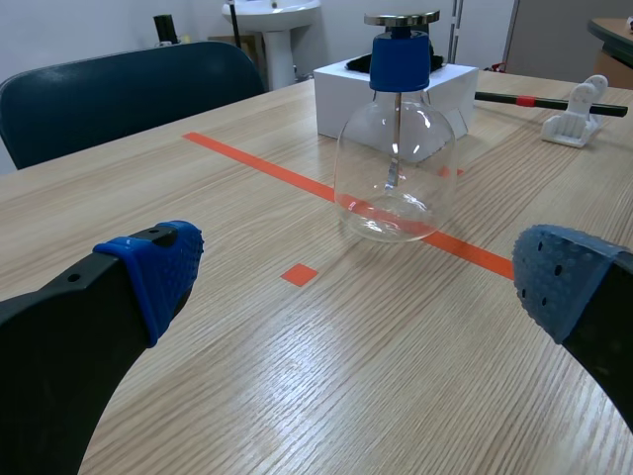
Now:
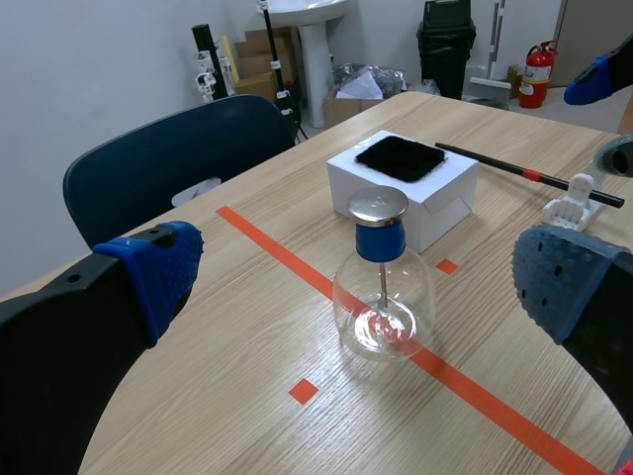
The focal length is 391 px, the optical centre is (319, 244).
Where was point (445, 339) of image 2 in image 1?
[463, 226]
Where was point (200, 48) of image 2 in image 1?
[161, 39]
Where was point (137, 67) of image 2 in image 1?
[92, 48]
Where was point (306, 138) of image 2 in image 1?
hidden
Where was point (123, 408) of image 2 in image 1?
hidden
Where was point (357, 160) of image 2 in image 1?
[348, 68]
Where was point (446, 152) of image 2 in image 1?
[444, 63]
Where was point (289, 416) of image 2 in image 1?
[283, 298]
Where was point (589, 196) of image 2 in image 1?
[590, 110]
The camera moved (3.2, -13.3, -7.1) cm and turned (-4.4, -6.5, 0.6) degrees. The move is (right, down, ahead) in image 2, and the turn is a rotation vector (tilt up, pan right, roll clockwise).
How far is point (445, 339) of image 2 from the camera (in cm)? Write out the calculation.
Same point in image 1: (463, 226)
Lens distortion: small
Corrected for the turn = (463, 226) rotated by (4.4, 6.5, -0.6) degrees = (517, 192)
Disparity in y = 192 - 339 = -147 px
Pixels from centre = 192 - 244 = -52 px
Depth = (focal length * move down - pixels from centre * move ahead) / disparity = (391 * (-13.3) - (-52) * (-7.1)) / (-147) = (-5200.3 - 369.2) / (-147) = -5569.5 / (-147) = 37.9 cm
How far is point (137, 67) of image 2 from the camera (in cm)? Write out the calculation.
Same point in image 1: (92, 48)
Lens distortion: small
Corrected for the turn = (92, 48) rotated by (4.4, 6.5, -0.6) degrees = (138, 24)
Disparity in y = 24 - 67 = -43 px
Pixels from centre = 24 - 244 = -220 px
Depth = (focal length * move down - pixels from centre * move ahead) / disparity = (391 * (-13.3) - (-220) * (-7.1)) / (-43) = (-5200.3 - 1562) / (-43) = -6762.3 / (-43) = 157.3 cm
